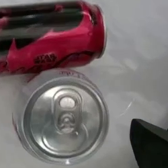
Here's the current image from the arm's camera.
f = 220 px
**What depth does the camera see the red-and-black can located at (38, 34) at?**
18.0 cm

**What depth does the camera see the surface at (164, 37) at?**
28.9 cm

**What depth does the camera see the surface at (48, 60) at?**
19.0 cm

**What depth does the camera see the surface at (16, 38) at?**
17.5 cm

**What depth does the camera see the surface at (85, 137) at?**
15.1 cm

